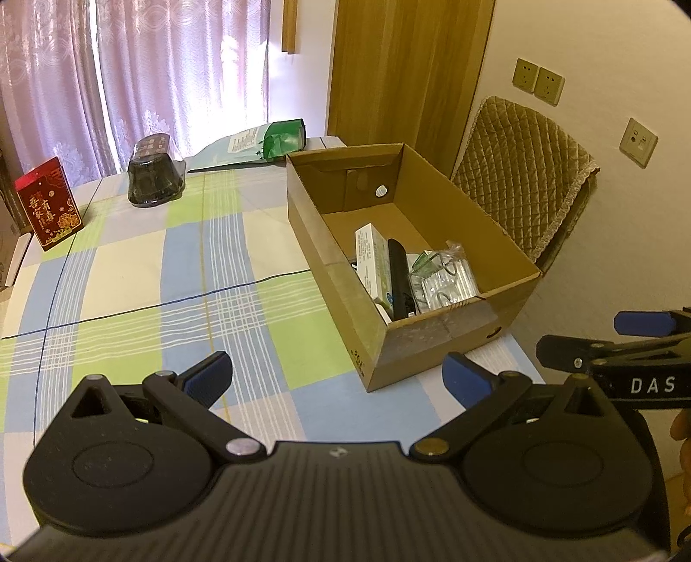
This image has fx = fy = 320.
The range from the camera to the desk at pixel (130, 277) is 432 millimetres.
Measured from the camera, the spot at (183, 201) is 574 millimetres away.
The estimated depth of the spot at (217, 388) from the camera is 120 millimetres.
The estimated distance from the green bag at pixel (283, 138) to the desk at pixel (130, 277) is 427 millimetres.
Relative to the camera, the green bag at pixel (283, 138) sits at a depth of 652 millimetres.
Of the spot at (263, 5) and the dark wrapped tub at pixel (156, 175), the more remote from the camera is the spot at (263, 5).
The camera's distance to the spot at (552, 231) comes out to 664 millimetres.
